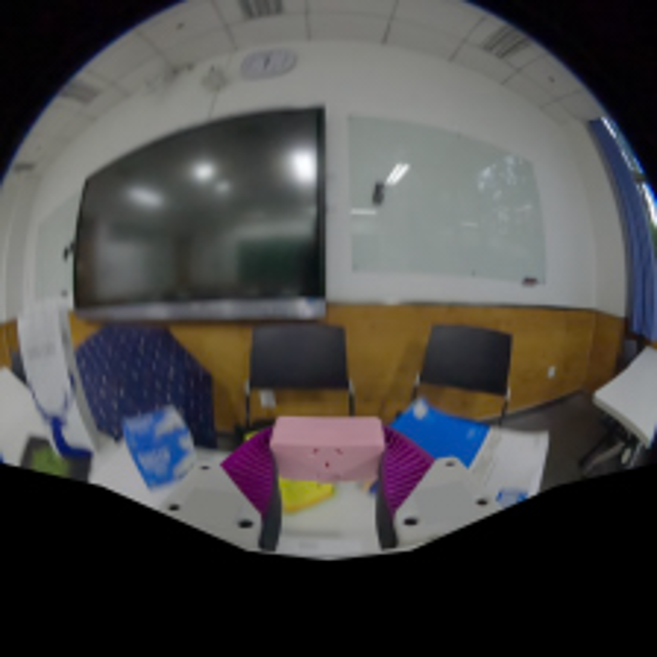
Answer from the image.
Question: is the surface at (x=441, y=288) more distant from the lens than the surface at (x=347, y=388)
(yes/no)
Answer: Yes.

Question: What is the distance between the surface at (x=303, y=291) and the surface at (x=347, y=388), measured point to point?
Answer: 50.2 centimetres.

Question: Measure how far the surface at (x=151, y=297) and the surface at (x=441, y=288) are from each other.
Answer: 166.6 centimetres.

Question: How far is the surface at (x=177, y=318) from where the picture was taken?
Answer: 122.8 centimetres.

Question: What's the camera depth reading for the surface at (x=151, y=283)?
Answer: 116.5 centimetres.

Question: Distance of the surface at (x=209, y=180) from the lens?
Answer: 105.6 centimetres.

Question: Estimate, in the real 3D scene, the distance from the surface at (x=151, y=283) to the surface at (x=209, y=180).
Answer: 64.5 centimetres.

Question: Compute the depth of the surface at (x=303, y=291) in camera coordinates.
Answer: 123.2 centimetres.

